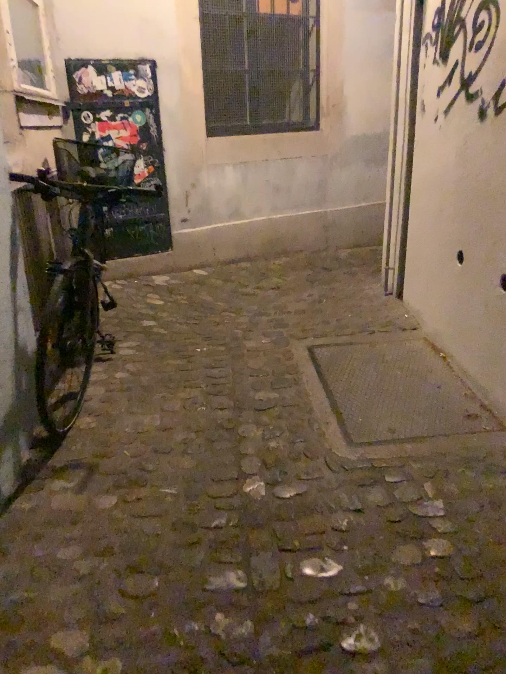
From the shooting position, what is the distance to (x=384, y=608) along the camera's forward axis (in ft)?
4.97

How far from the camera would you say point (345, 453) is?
212 centimetres

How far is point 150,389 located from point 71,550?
38.5 inches

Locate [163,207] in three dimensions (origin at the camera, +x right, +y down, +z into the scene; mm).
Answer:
(-625, -860, 3969)

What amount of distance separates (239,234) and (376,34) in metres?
1.89

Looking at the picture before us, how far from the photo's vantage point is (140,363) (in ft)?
9.28

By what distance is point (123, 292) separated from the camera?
12.3 ft

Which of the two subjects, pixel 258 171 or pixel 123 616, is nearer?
pixel 123 616

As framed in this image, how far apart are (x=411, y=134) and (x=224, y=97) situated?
1.60 m

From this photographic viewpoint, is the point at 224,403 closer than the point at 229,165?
Yes

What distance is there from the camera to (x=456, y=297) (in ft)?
8.74

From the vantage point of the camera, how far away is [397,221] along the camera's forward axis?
11.3 ft

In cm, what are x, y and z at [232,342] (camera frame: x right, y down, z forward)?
(-11, 7, 306)

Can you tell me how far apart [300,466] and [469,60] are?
5.88ft

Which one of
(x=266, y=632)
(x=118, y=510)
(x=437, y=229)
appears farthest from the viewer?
(x=437, y=229)

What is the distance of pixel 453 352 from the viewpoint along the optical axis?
2730 millimetres

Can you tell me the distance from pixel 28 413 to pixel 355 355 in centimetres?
155

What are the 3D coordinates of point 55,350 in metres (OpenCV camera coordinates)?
(-0.75, 0.08, 2.15)

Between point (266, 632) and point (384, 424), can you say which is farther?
point (384, 424)

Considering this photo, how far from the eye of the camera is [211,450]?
7.18ft

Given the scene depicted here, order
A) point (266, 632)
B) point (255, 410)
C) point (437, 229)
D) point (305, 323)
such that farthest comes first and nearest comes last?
point (305, 323) > point (437, 229) > point (255, 410) > point (266, 632)

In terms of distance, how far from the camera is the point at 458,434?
2.18 m

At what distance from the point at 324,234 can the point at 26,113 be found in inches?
104
